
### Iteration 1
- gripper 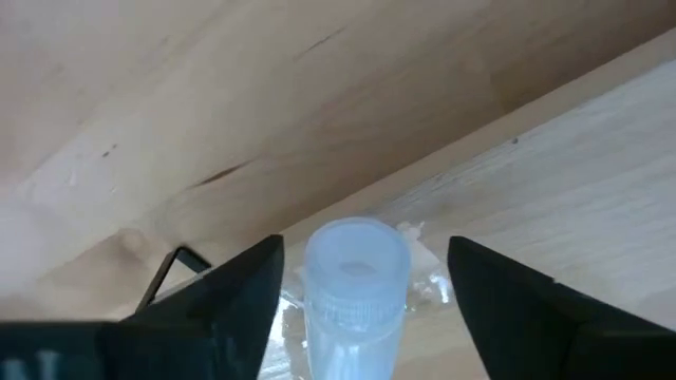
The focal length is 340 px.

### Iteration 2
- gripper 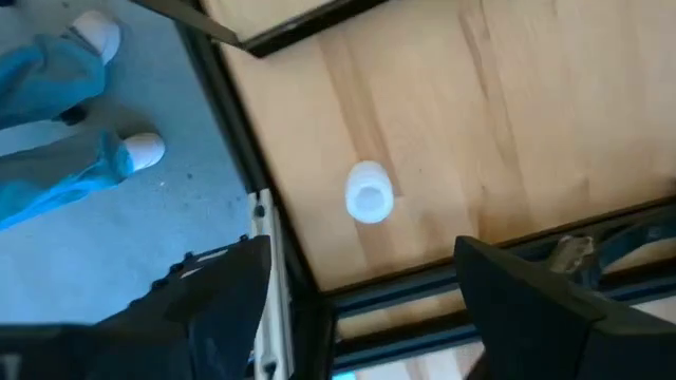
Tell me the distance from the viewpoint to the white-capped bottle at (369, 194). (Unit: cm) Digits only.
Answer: 22.0
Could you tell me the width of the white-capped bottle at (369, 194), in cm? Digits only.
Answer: 3.2
